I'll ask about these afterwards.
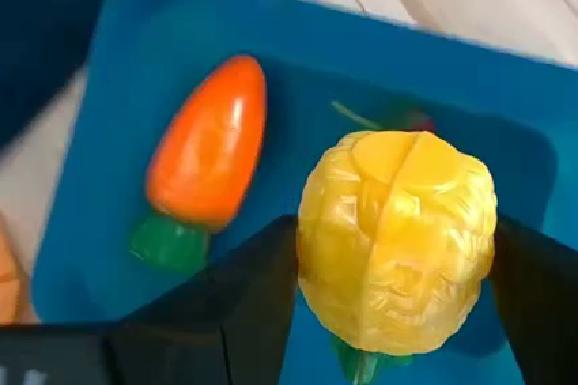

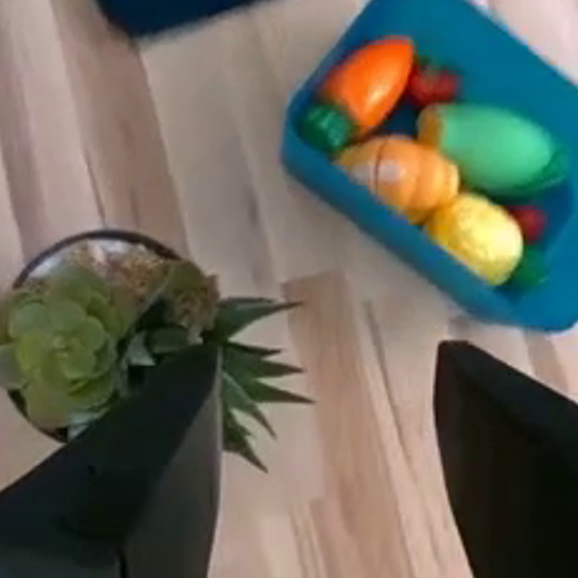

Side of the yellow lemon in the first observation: right.
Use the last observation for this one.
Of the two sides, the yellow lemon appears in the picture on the right.
